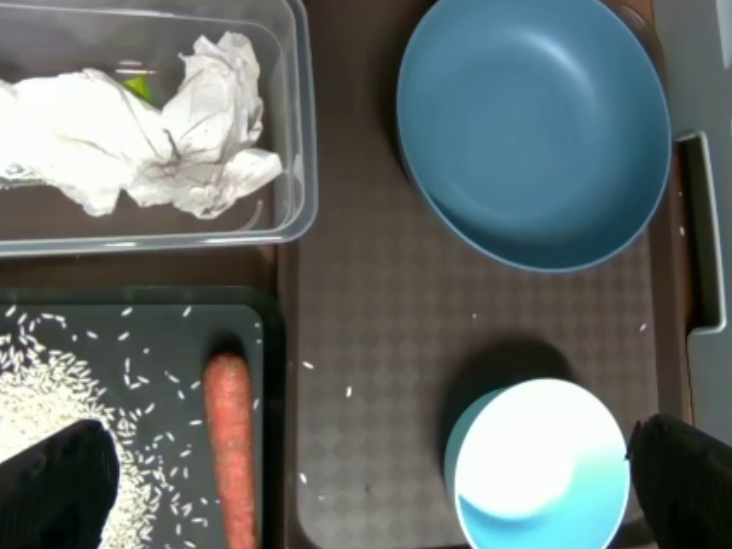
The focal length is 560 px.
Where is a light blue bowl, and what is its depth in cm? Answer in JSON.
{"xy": [532, 111], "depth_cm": 42.3}
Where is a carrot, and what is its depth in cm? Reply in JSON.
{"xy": [224, 374], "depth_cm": 32.5}
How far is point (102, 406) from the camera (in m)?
0.330
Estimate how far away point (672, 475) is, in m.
0.082
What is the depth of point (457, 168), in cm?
40.2
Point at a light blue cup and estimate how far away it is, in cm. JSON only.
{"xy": [535, 447], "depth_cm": 39.1}
